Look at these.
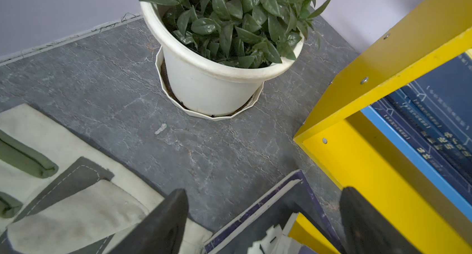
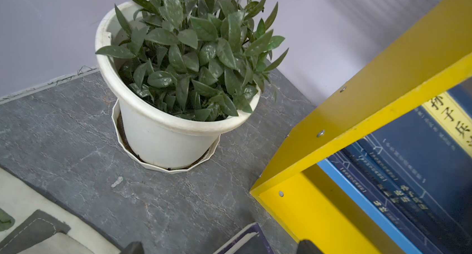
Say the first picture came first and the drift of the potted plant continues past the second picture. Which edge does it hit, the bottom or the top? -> The bottom
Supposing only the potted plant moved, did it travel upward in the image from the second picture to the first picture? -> Yes
